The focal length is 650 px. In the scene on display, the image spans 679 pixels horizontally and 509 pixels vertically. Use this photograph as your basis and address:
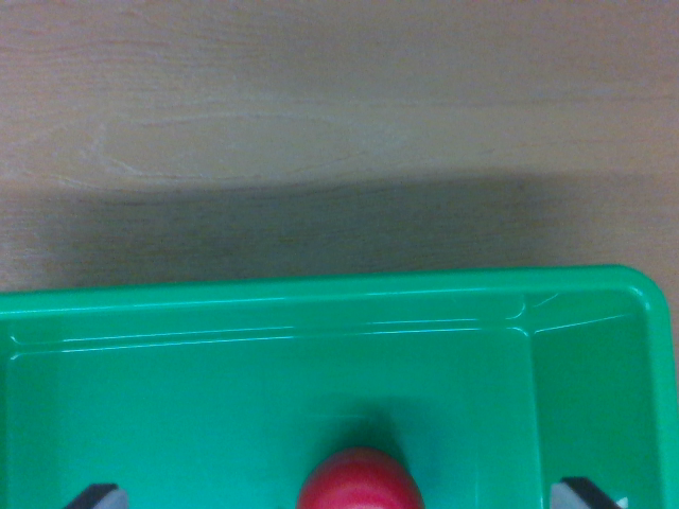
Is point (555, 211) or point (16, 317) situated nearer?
point (16, 317)

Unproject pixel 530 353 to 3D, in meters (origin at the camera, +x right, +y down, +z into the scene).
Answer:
(0.124, 0.060, 0.431)

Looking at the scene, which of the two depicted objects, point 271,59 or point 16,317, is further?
point 271,59

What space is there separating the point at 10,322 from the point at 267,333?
152 mm

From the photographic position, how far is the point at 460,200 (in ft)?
1.452

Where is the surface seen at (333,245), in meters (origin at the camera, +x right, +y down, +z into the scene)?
(-0.007, -0.012, 0.439)

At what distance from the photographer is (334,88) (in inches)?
17.60

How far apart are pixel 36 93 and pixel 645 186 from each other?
419mm

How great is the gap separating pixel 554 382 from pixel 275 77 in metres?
0.272

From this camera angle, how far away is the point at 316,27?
0.450 meters

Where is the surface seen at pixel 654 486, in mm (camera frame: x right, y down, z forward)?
(149, 108, 315)

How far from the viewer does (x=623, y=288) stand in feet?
1.022

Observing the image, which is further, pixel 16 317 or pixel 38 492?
pixel 38 492

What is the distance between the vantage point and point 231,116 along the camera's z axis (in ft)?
1.459

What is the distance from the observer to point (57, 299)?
308 millimetres

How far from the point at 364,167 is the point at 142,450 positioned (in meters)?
0.238

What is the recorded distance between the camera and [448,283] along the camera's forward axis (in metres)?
0.310

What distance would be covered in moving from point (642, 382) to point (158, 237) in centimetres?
30.5

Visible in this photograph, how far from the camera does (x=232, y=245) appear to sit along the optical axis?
43.8 cm

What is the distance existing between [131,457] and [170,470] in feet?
0.088

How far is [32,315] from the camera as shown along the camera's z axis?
12.18 inches
